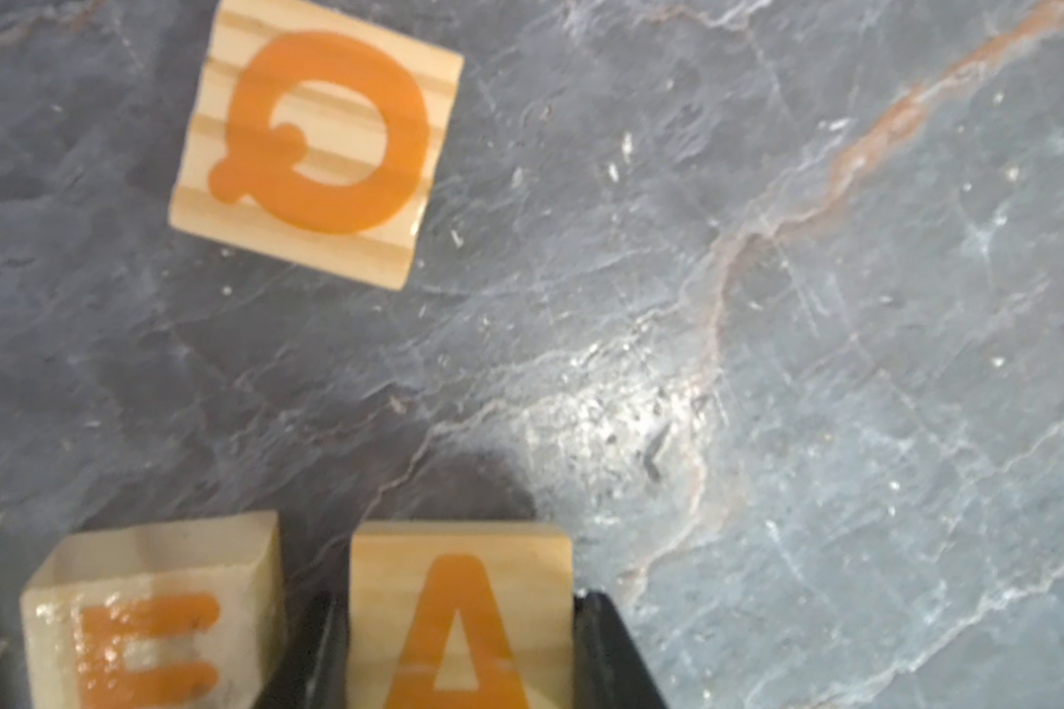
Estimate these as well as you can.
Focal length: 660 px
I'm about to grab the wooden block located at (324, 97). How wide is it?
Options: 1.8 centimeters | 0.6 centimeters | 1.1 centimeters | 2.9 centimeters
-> 2.9 centimeters
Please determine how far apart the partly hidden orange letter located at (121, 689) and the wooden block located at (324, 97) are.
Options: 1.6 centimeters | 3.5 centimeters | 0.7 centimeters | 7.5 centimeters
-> 7.5 centimeters
